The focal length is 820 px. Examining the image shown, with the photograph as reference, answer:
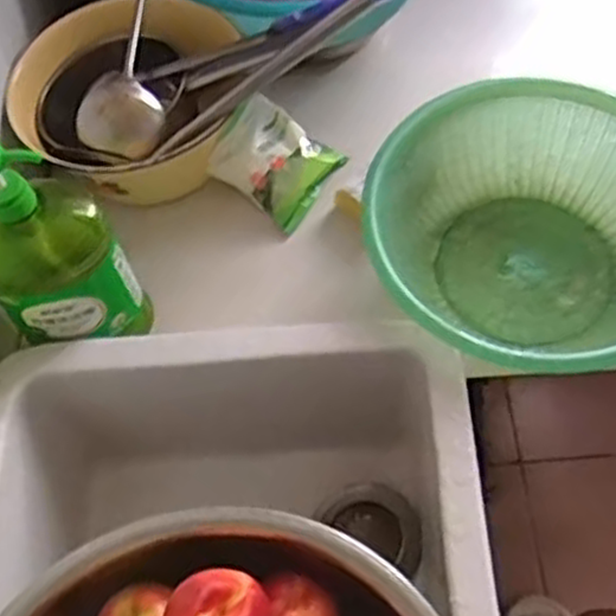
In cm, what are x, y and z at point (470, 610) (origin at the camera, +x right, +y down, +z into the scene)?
(11.5, 21.3, 58.1)

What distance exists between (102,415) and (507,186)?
1.510ft

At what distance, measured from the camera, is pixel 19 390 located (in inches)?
27.39

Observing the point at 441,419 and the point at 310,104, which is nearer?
the point at 441,419

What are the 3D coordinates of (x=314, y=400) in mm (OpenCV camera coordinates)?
(6, 85, 749)

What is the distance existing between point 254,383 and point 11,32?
17.97 inches

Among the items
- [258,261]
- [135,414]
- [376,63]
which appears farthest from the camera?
[376,63]

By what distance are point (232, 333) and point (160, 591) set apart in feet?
0.703

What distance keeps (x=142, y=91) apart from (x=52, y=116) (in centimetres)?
10.1

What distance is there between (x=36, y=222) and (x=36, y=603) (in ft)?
0.963

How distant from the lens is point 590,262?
788 millimetres

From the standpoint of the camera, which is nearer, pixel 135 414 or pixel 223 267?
pixel 135 414

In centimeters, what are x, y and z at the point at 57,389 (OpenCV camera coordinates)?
(-21.8, 7.0, 71.9)

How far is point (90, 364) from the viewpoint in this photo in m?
0.700

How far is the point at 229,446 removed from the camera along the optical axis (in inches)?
31.70

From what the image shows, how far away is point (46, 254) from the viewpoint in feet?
2.279

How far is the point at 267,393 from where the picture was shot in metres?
0.735

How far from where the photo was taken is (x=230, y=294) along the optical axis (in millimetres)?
832

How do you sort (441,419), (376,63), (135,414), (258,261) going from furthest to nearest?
(376,63)
(258,261)
(135,414)
(441,419)

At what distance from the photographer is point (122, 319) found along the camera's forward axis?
74.4 cm

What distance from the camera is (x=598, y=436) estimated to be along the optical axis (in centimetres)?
138.5

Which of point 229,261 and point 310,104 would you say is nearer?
point 229,261

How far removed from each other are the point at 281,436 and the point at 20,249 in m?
0.302
